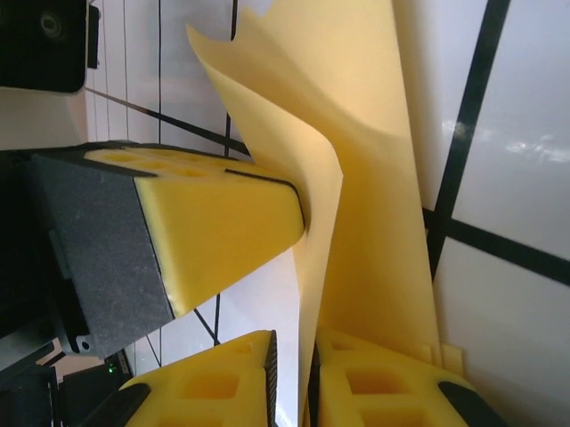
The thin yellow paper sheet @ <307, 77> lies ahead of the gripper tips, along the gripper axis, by 0.034 m.
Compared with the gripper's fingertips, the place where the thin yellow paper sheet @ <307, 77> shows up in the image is higher.
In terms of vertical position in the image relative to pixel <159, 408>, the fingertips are further up.
